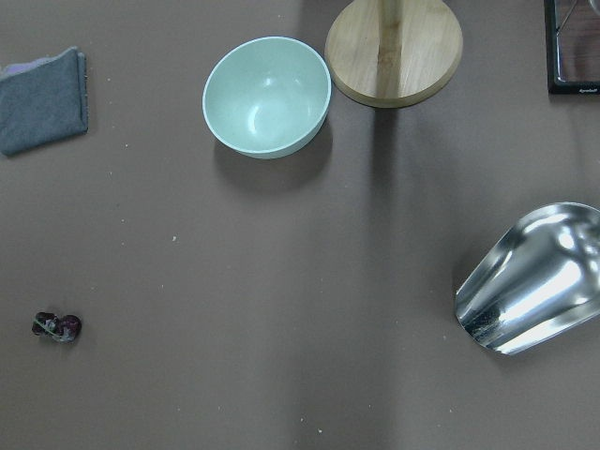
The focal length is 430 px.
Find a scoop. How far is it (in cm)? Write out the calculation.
Location: (540, 280)
Edges: (510, 228), (561, 333)
Apparent span = √((561 - 510)² + (333 - 228)²) = 117 px
Real span ≈ 9.7 cm
Distance = focal length · real span / apparent span = 430 · 9.7 / 117 = 35.6 cm
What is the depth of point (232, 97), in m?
0.478
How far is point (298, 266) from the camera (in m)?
0.446
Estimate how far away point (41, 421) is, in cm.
45.1
